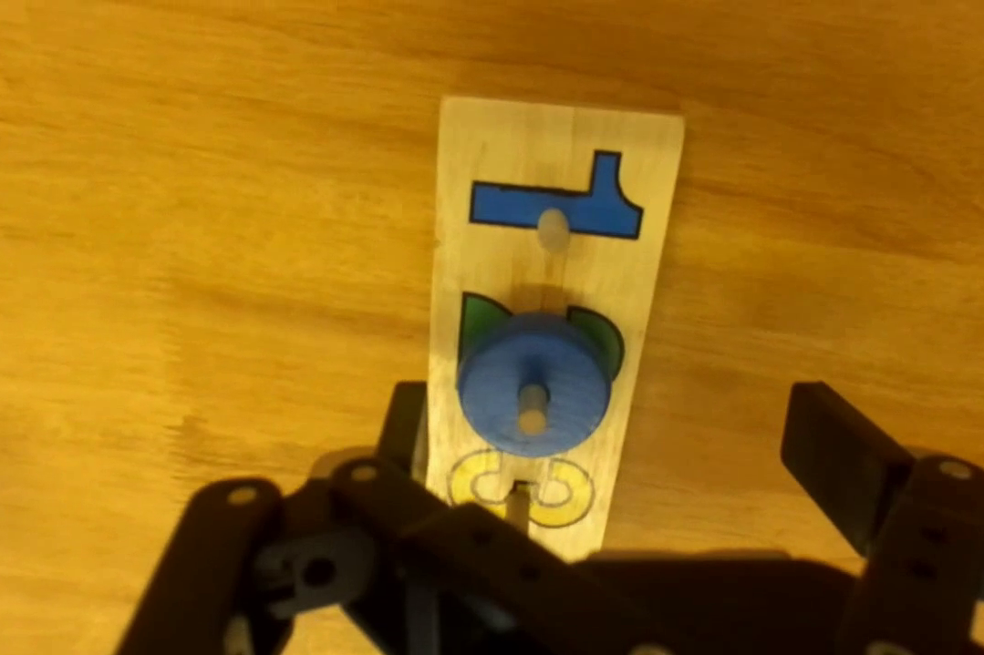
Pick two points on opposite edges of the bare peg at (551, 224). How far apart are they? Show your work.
Physical size ≈ 1.1 cm
Edge pixels: (548, 209), (558, 253)
Apparent size = √((558 − 548)² + (253 − 209)²) = 45 px
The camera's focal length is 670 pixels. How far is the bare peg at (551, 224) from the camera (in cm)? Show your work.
Distance = focal length × physical size / apparent size = 670 × 1.1 / 45 = 16.4 cm
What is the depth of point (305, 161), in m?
0.163
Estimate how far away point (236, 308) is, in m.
0.182
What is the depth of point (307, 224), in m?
0.170
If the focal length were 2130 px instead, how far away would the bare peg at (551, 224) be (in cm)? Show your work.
Distance = focal length × physical size / apparent size = 2130 × 1.1 / 45 = 52.1 cm
